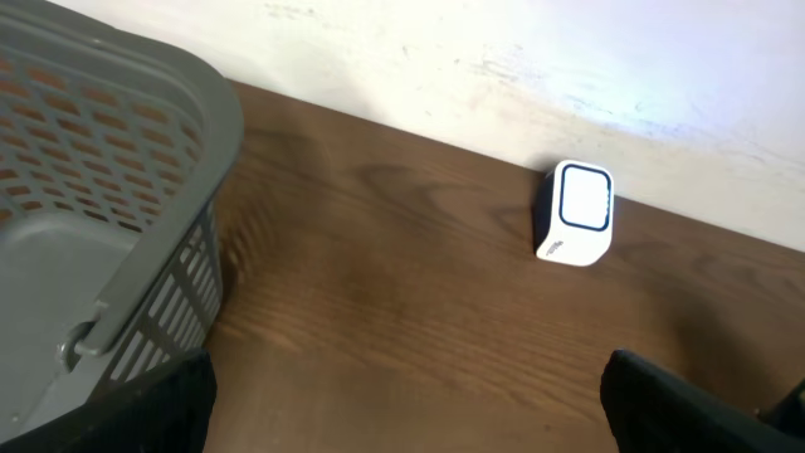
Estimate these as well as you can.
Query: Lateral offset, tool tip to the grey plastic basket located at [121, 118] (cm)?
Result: 21.9 left
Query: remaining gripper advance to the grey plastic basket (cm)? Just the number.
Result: 24.6
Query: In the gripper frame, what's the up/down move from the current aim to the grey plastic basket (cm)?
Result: 1.0 up
